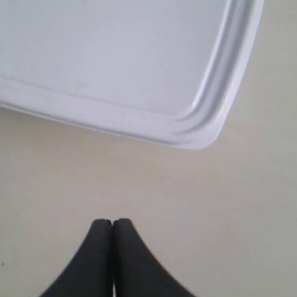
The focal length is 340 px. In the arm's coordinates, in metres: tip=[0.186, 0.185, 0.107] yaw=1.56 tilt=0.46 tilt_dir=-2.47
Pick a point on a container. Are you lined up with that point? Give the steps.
Container: pixel (96, 60)
Spot straight below the gripper: (159, 196)
Error right in the image: about -0.034 m
Error up in the image: about 0.088 m
Image right, in the arm's axes = (cos(yaw), sin(yaw)) = (cos(1.56), sin(1.56)) = (0.011, 1.000)
Image up, in the arm's axes = (-sin(yaw), cos(yaw)) = (-1.000, 0.011)
Move = error right * image right + error up * image up = -0.034 * (0.011, 1.000) + 0.088 * (-1.000, 0.011) = (-0.088, -0.033) m
Goal = tip + move = (0.186, 0.185) + (-0.088, -0.033) = (0.098, 0.152) m
Length of the move = sqrt((-0.088)^2 + (-0.033)^2) = 0.094 m
Lined up (within 0.02 m)? 0.094 >= 0.02, so no
